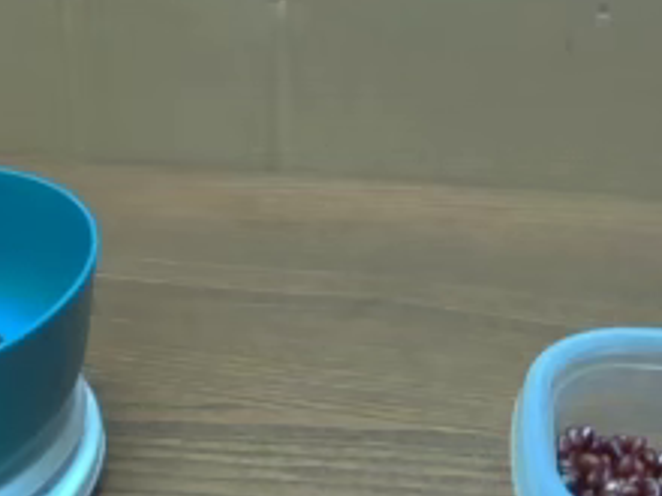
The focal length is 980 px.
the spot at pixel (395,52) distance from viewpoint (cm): 60.5
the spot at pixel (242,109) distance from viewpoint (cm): 63.9
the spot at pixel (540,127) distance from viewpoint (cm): 61.3
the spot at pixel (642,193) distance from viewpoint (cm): 62.2
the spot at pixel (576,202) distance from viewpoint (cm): 61.9
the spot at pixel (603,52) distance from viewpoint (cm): 58.6
